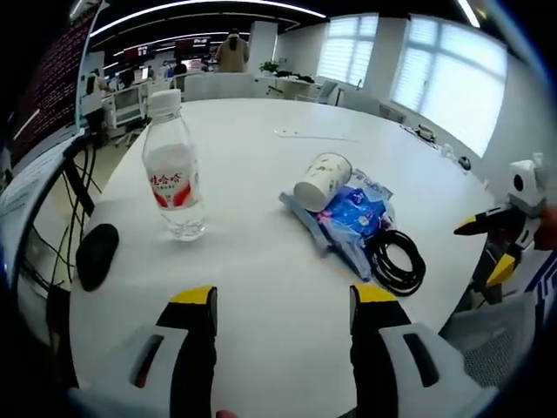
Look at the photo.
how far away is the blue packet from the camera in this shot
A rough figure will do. 27 centimeters, roughly.
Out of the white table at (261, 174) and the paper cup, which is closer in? The nearer one is the paper cup.
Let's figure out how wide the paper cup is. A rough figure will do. Best guess: 5 centimeters.
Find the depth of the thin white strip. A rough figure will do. The thin white strip sits about 53 centimeters away.
